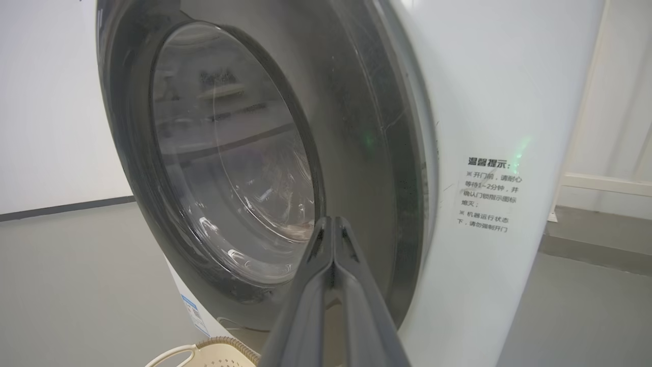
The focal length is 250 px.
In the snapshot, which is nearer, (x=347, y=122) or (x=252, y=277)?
(x=347, y=122)

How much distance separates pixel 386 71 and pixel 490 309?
0.155m

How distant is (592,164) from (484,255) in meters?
0.883

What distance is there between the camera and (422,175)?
0.126 meters

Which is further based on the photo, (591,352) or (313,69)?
(591,352)

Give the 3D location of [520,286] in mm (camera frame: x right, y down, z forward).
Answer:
(112, 60, 140)

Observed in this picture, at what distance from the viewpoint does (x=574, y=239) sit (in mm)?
719

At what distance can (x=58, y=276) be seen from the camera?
782 millimetres

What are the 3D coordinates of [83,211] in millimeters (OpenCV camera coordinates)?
(-1234, 144, 1216)

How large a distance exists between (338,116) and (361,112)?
0.014 meters

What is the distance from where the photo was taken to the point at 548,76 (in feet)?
0.342

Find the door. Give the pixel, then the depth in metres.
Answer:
(367,128), 0.127 metres

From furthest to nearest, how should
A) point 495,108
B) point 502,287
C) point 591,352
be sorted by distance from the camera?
point 591,352 > point 502,287 > point 495,108

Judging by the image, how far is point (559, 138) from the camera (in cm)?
10.9

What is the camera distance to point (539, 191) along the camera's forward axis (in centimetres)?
12.0

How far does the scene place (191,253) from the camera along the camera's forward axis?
343 mm

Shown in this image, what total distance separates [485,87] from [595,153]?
0.897 m

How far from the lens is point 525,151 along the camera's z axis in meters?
0.118
